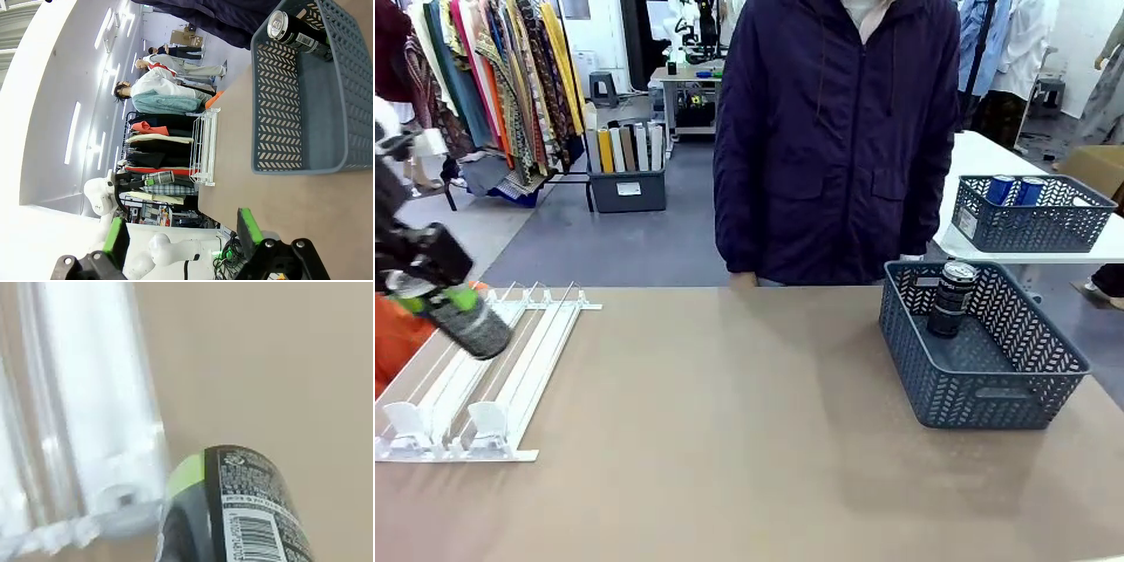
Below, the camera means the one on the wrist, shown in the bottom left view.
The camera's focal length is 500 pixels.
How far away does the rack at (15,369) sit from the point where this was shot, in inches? ~16.0in.
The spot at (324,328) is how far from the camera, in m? ~0.436m.
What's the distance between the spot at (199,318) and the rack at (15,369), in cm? ~16.1cm.
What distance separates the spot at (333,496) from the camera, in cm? ~43.1cm.
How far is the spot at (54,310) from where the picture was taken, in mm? ~409mm.
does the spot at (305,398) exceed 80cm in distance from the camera No.
